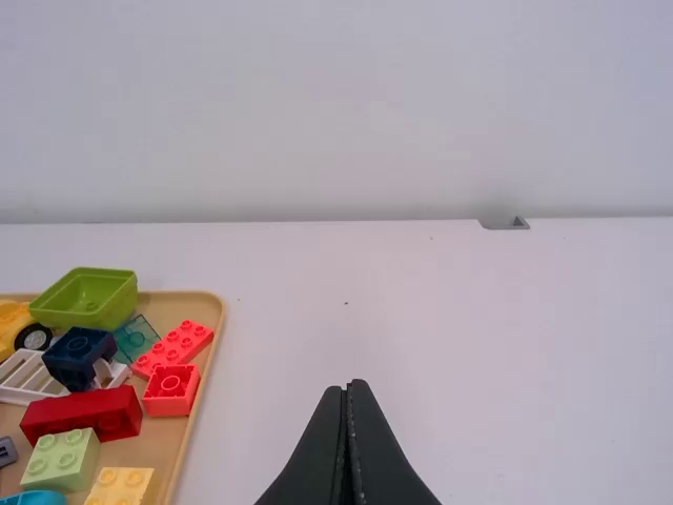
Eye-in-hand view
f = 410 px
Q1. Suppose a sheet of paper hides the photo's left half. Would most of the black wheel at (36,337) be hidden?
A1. yes

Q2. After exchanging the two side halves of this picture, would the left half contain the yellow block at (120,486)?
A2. no

